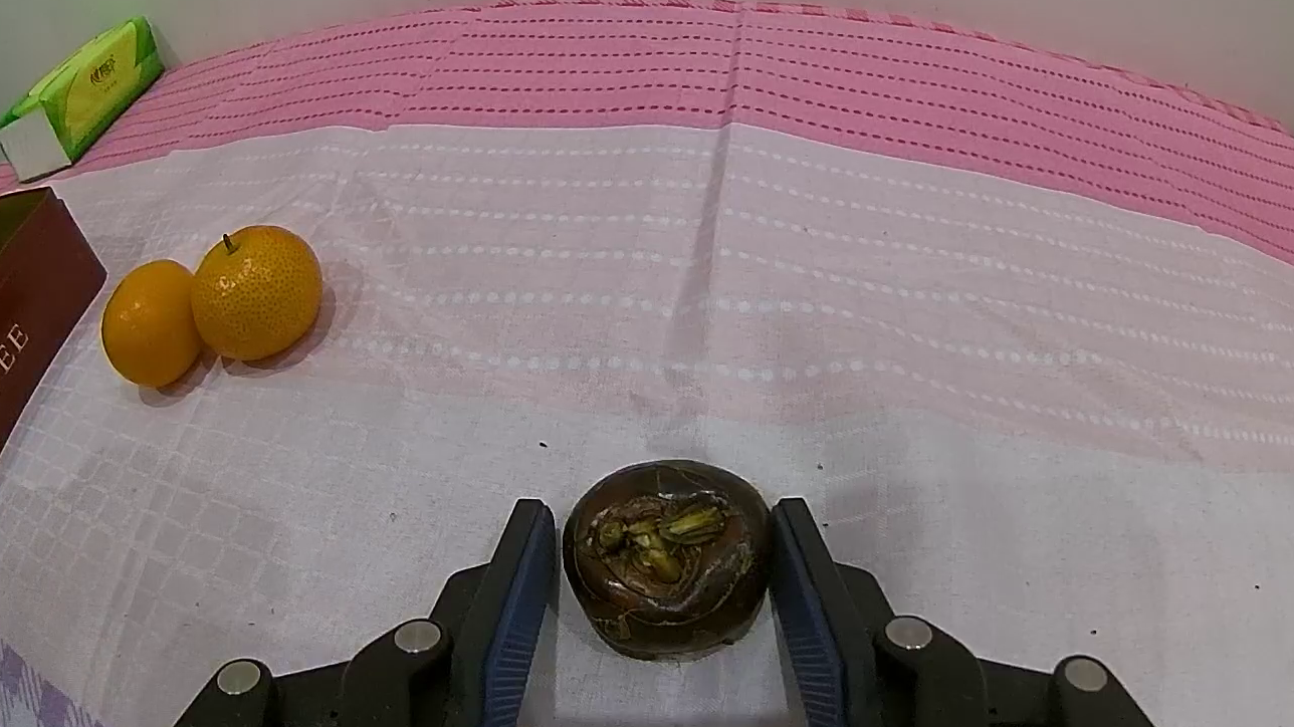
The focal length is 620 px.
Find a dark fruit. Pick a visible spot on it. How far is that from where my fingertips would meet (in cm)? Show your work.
Where the fingertips would meet: pixel (660, 527), depth ≈ 12.9 cm
Dark fruit: pixel (668, 556), depth ≈ 10.2 cm
Ahead = object depth - fingertip depth = 10.2 - 12.9 = -2.7 cm
Right of the fingertips ≈ 0.1 cm
Down from the fingertips ≈ -0.3 cm
Straight-line distance = sqrt(ahead^2 + right^2 + down^2) = sqrt((-2.7)^2 + 0.1^2 + (-0.3)^2) = 2.7 cm
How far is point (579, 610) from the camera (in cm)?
11.5
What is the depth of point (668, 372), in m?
0.15
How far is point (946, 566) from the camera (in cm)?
11.7
